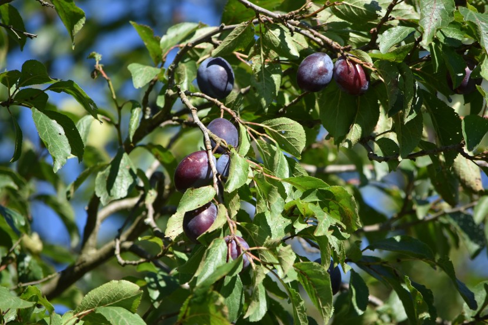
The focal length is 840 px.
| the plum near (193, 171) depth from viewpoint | 68.7 centimeters. |
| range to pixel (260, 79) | 79.4 centimeters. |
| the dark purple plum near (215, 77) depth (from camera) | 81.9 centimeters. |
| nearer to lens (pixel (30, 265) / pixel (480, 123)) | Pixel (480, 123). |
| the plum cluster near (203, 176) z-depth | 68.7 centimeters. |
